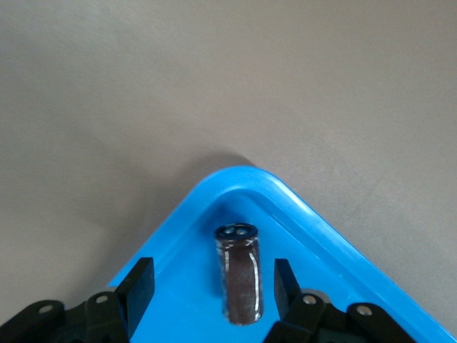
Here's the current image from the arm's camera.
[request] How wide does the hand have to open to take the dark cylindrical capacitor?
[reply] 0.024 metres
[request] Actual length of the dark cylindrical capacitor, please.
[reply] 0.063 metres
